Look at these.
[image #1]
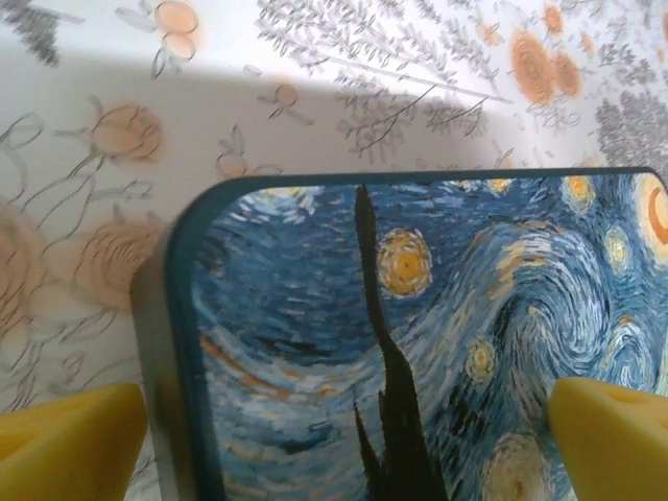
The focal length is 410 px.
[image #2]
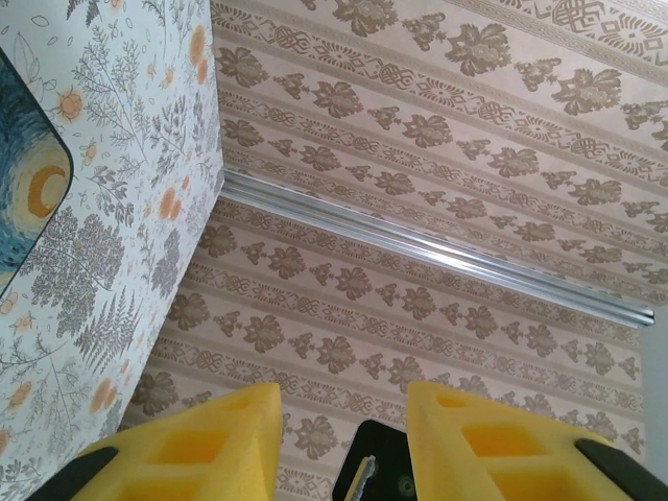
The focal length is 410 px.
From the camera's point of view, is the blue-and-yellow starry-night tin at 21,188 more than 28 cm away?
No.
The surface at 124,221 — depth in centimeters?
39.3 cm.
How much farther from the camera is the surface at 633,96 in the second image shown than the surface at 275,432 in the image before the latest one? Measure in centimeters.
39.1 cm.
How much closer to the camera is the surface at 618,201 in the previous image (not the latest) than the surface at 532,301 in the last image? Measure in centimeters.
73.7 cm.
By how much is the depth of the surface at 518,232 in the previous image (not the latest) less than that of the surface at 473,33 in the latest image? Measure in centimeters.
33.8 cm.
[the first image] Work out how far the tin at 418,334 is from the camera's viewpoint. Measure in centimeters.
7.4 cm.
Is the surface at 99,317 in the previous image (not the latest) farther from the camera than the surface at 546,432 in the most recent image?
Yes.
